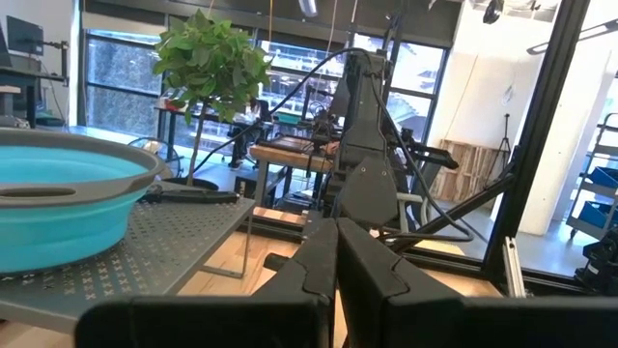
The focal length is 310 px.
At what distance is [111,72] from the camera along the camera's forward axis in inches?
179.90

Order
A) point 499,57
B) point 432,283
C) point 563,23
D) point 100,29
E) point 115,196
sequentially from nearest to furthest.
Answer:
point 432,283 → point 115,196 → point 563,23 → point 499,57 → point 100,29

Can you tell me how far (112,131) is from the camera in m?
4.706

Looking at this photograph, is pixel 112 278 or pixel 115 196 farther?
pixel 112 278

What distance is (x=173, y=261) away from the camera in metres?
0.287

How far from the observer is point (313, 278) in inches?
2.50

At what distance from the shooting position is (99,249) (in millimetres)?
261

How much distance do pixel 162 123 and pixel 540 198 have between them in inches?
200.51

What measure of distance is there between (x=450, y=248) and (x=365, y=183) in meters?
0.559

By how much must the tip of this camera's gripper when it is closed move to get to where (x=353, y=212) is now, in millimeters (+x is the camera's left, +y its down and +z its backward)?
(-35, 18, -221)

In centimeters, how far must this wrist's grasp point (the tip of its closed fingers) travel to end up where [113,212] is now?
21.7

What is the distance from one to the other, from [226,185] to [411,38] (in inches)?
124.35

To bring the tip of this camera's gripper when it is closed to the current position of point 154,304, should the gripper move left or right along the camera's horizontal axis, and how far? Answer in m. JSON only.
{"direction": "left", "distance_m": 0.027}

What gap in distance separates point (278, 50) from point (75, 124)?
10.554 feet

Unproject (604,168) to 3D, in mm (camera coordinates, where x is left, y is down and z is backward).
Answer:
(-3395, -98, -3575)

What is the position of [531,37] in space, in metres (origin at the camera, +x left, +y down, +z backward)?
(-2.845, -1.804, -3.991)

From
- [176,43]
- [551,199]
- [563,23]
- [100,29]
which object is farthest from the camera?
[100,29]

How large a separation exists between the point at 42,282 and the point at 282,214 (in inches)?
25.18

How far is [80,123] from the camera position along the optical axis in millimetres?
4744

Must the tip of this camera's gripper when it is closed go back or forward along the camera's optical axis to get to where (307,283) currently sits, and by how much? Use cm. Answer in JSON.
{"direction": "back", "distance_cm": 4.8}

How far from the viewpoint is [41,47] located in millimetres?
3585

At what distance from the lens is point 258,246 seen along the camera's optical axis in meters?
0.652

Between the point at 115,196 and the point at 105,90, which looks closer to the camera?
the point at 115,196

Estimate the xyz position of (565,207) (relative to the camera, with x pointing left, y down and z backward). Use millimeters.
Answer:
(-3108, 369, -3780)

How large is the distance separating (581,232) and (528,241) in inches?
27.86

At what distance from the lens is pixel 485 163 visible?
440.6 cm
